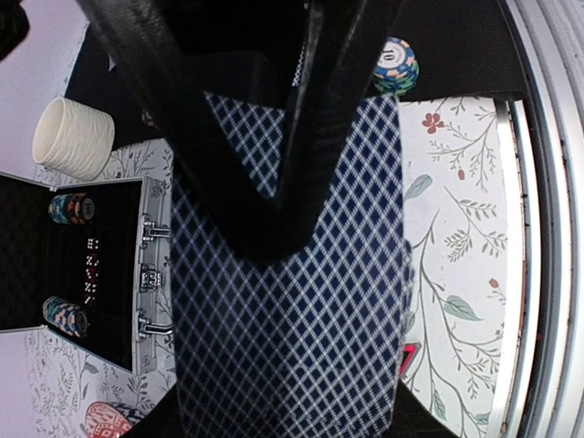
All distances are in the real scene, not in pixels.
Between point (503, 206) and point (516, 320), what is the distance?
0.09 meters

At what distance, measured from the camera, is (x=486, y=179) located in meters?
0.21

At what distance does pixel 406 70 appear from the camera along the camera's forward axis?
21.4cm

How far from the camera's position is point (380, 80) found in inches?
9.10

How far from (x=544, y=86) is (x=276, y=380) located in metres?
0.30

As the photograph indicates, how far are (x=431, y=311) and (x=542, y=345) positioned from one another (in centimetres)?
11.4

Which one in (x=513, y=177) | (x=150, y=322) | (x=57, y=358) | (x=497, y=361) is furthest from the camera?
(x=57, y=358)

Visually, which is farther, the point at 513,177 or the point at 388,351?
the point at 513,177

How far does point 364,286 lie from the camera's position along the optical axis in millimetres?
61

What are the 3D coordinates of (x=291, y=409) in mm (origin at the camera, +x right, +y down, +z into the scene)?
(0, 44, 61)

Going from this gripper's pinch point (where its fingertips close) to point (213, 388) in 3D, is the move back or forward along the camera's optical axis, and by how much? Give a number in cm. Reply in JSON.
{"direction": "back", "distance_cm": 3.4}

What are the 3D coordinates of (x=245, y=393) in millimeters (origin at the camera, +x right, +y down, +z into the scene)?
(-10, 40, 61)

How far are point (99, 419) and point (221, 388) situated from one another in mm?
347

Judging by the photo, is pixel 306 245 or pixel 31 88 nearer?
pixel 306 245

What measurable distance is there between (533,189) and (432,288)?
0.417 ft

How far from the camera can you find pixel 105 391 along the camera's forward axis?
31.2 centimetres

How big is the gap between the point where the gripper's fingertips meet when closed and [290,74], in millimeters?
99

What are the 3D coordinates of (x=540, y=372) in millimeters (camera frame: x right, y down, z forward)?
(213, 134, 180)

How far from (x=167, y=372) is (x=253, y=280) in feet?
0.96

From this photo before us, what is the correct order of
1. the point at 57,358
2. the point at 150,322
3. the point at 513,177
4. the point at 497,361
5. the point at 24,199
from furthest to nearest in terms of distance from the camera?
the point at 57,358 > the point at 24,199 > the point at 150,322 > the point at 513,177 > the point at 497,361

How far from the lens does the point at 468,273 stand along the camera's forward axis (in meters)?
0.20

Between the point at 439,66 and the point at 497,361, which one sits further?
the point at 439,66

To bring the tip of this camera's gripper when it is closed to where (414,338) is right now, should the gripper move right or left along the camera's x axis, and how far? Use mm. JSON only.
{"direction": "right", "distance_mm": 95}

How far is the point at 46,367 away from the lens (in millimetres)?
371

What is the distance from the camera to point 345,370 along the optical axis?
61mm

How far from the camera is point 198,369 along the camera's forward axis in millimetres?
60

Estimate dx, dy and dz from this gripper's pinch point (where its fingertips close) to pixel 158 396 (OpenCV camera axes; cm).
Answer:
(-14.4, 14.8, 18.8)
